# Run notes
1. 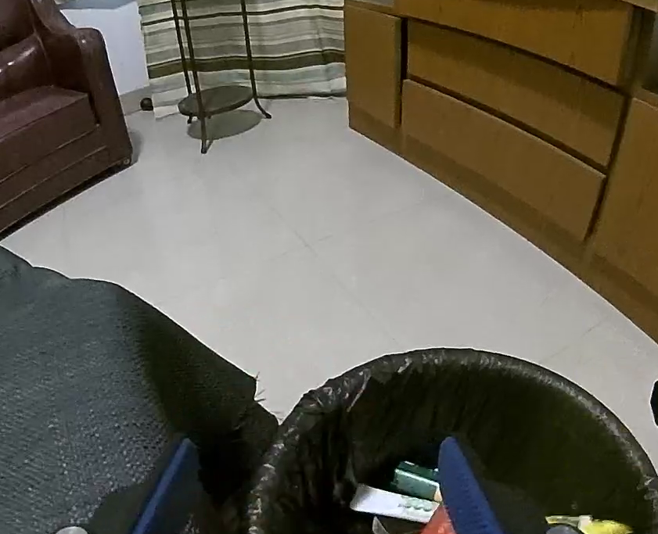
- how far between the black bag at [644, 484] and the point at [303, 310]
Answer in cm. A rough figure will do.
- 82 cm
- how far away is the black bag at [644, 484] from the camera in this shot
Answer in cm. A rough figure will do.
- 21 cm
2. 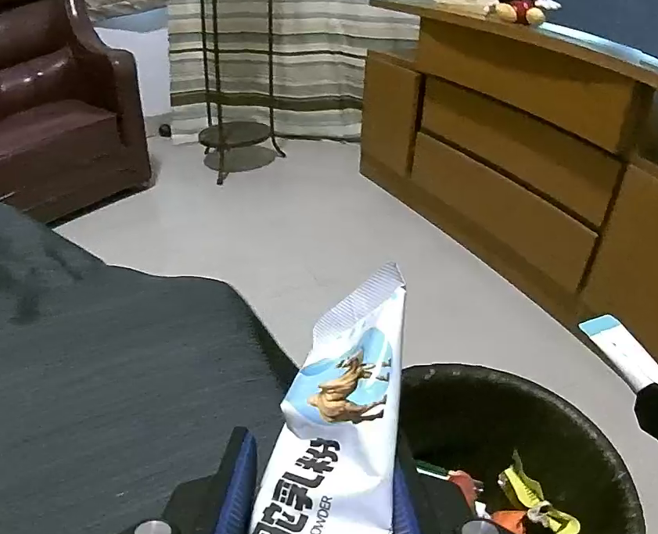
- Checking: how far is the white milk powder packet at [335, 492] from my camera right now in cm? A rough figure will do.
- 9 cm
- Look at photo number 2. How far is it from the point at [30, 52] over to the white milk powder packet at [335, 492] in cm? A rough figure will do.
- 212 cm
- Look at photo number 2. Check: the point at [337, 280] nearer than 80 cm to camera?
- no
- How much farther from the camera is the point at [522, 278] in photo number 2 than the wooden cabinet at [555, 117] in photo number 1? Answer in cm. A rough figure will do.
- 29 cm
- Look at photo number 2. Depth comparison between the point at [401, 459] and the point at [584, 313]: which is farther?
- the point at [584, 313]
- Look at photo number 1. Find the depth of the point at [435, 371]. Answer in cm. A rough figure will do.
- 29 cm
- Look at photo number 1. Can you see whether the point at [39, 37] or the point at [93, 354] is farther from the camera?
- the point at [39, 37]
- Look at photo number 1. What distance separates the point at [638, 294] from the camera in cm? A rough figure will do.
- 87 cm
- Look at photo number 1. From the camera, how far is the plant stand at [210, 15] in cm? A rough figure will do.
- 166 cm
